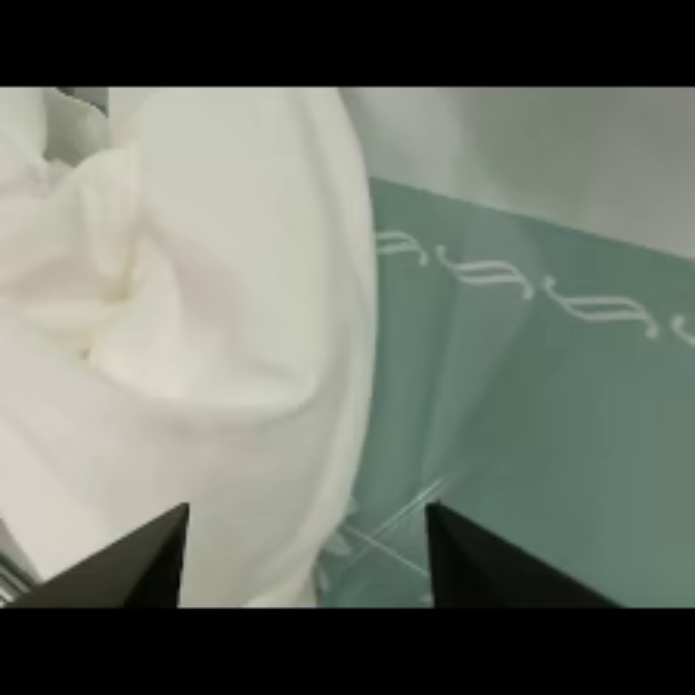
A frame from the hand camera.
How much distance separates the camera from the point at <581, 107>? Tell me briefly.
I'd say 0.183 meters.
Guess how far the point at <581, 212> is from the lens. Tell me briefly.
The point at <581, 212> sits about 0.193 meters away.
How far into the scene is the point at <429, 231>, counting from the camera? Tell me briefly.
About 0.223 meters from the camera.
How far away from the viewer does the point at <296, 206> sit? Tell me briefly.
Depth: 0.240 meters.
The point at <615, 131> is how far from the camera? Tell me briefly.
Approximately 0.181 meters.
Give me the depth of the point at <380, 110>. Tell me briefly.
The camera is 0.218 meters from the point at <380, 110>.
